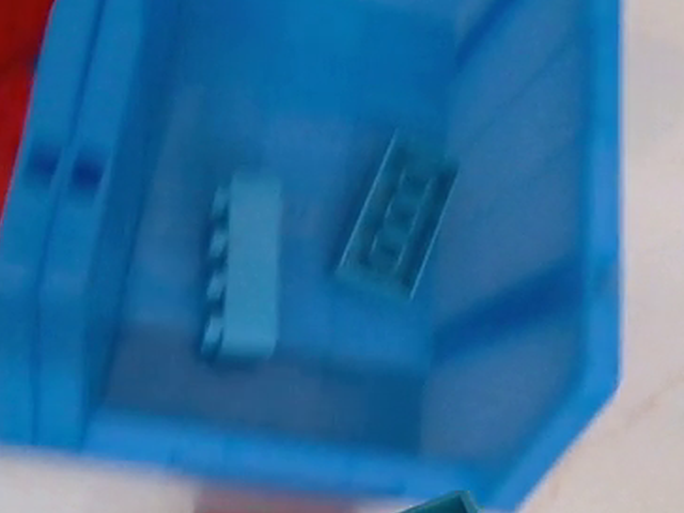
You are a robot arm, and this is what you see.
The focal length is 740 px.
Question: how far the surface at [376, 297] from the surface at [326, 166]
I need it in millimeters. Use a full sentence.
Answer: The vector from the surface at [376, 297] to the surface at [326, 166] has a length of 61 millimeters.

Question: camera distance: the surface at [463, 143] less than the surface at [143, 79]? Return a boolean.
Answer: False

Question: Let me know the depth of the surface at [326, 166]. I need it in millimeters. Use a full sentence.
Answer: In camera coordinates, the surface at [326, 166] has a depth of 320 millimeters.

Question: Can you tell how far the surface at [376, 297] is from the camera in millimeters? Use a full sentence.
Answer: In this image, the depth of the surface at [376, 297] is roughly 305 millimeters.

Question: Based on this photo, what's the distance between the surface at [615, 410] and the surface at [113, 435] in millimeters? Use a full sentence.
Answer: In the real scene, the surface at [615, 410] and the surface at [113, 435] are separated by 221 millimeters, point to point.

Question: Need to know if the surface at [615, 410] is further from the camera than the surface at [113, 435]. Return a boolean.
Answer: True

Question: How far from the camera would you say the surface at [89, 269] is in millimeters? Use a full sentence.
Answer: The surface at [89, 269] appears at a camera distance of 173 millimeters.

